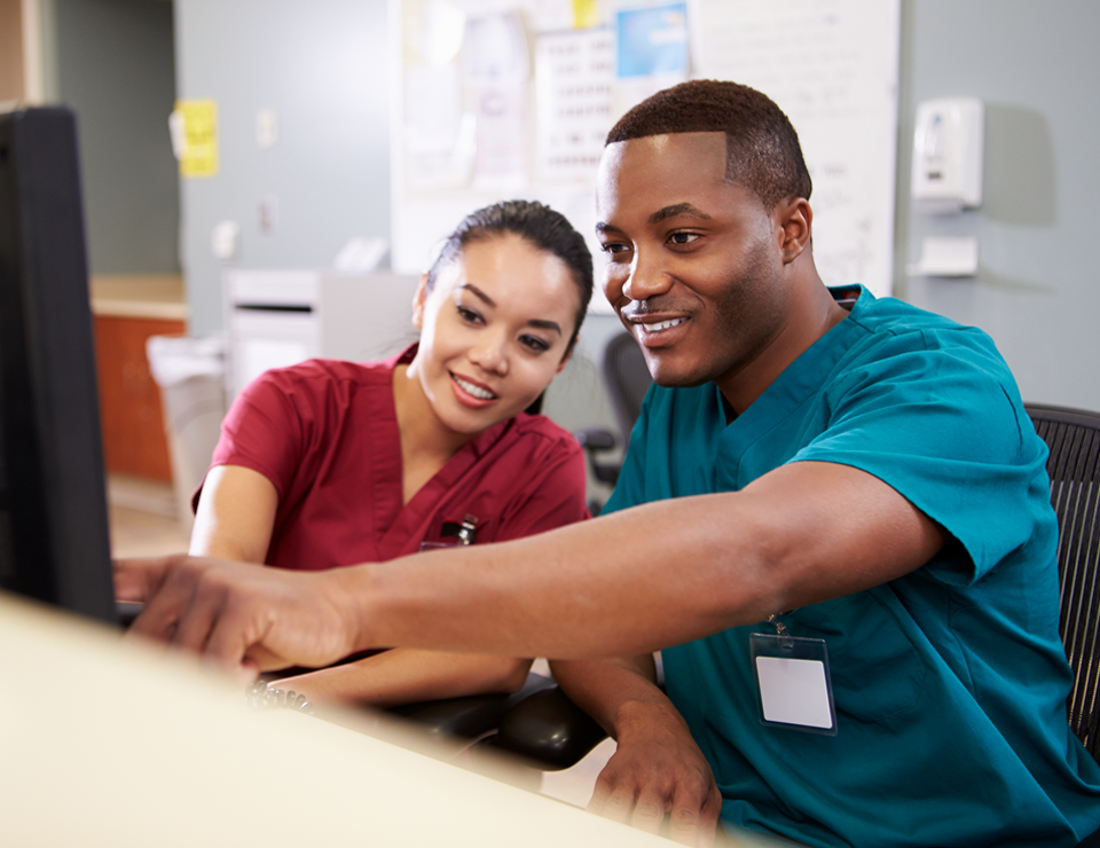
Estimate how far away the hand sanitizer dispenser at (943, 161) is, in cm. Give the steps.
Edges: (949, 97), (945, 211)
True span ≈ 26.6 cm
Apparent span = √((949 − 945)² + (211 − 97)²) = 114 px
Focal length ≈ 960 px
Depth = focal length × true span ÷ apparent span = 960 × 26.6 ÷ 114 = 224.0 cm
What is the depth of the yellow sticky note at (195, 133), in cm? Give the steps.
Edges: (194, 99), (196, 177)
True span ≈ 33.1 cm
Apparent span = √((196 − 194)² + (177 − 99)²) = 78 px
Depth = focal length × true span ÷ apparent span = 960 × 33.1 ÷ 78 = 407.4 cm
